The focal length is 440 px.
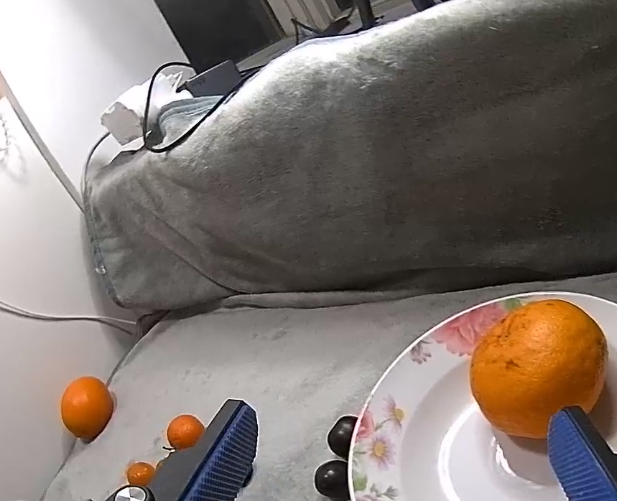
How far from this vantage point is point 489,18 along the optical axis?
20.3cm

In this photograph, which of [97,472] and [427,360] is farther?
[97,472]

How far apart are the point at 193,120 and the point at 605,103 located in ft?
1.06

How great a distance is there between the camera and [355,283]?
38.4cm

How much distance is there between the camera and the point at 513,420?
6.80 inches

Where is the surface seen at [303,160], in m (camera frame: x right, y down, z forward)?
(-0.005, -0.064, 0.311)

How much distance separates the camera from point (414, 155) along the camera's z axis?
268mm

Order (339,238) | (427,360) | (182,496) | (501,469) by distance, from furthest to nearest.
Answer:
(339,238)
(427,360)
(501,469)
(182,496)

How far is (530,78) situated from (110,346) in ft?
1.88

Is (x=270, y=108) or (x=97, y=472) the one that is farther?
(x=97, y=472)

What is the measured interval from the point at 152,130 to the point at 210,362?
9.40 inches

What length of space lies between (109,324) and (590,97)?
59.3 cm

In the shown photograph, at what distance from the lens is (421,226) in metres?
0.30

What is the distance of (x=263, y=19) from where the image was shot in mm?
994

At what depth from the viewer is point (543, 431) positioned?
0.17 meters

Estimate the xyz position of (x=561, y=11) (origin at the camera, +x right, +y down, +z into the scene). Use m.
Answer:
(0.123, -0.131, 0.179)

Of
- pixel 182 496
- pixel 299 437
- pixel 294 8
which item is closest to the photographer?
pixel 182 496

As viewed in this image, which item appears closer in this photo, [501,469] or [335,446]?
[501,469]

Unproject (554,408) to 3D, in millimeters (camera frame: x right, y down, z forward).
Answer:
(104, 67, 159)

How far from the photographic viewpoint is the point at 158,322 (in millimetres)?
554

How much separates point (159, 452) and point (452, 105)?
0.37m

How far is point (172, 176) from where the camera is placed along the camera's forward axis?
0.40 metres

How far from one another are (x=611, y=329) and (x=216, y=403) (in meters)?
0.32
